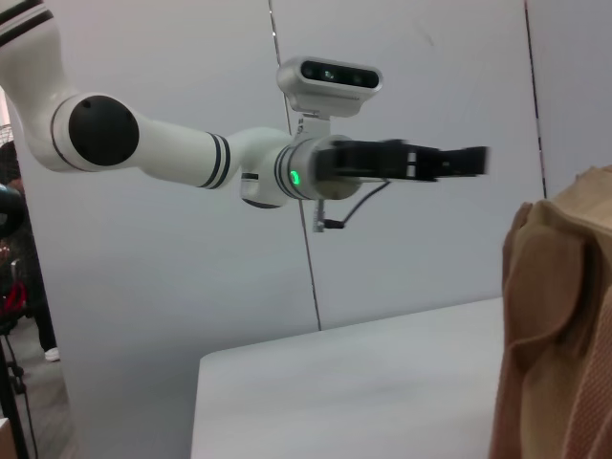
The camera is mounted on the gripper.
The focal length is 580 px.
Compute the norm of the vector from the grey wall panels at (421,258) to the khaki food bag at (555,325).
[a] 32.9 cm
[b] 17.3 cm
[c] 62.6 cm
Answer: [c] 62.6 cm
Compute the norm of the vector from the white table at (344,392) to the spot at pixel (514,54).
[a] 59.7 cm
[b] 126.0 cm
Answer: [a] 59.7 cm
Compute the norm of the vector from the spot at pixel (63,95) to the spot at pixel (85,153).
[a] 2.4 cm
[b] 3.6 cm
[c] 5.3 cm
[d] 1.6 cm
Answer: [c] 5.3 cm
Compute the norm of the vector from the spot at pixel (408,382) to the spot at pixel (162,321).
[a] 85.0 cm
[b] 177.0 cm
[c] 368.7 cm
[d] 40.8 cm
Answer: [d] 40.8 cm
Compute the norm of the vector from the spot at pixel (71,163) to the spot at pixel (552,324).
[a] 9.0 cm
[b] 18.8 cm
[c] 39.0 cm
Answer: [c] 39.0 cm
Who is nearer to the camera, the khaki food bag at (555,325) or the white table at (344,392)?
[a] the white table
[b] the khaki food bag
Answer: [b] the khaki food bag
